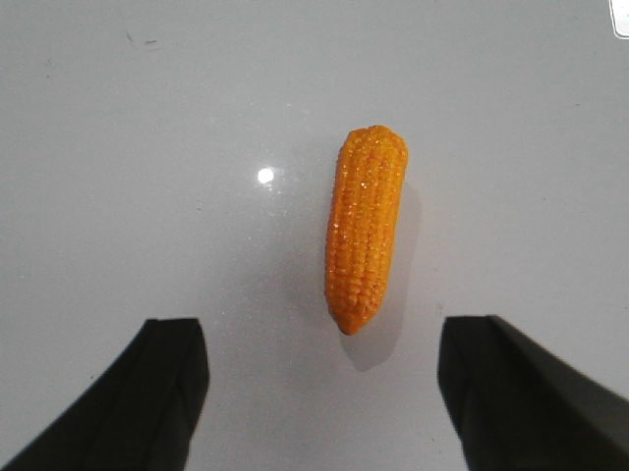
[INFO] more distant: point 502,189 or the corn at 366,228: Point 502,189.
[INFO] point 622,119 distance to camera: 0.350 m.
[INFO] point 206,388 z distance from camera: 0.114 m.
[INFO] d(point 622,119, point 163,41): 0.370 m.
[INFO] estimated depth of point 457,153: 0.351 m.
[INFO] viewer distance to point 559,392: 0.079 m.
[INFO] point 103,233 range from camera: 0.350 m.
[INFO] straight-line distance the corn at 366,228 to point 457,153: 0.110 m.
